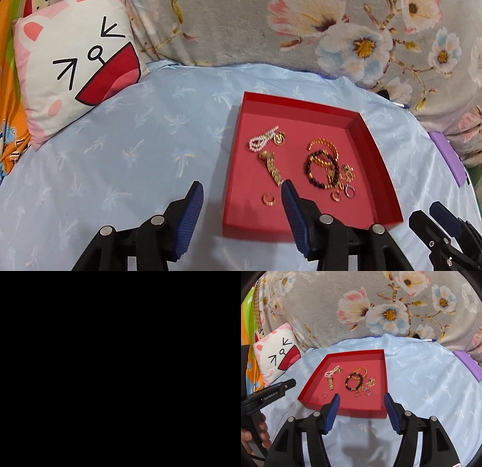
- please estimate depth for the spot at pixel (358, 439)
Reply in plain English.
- Along the camera's viewing axis, the spot at pixel (358, 439) is 16.4 centimeters out.
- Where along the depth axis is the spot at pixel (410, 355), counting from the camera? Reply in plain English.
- The spot at pixel (410, 355) sits 33.8 centimeters from the camera.
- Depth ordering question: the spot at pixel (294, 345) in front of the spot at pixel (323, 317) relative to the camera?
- No
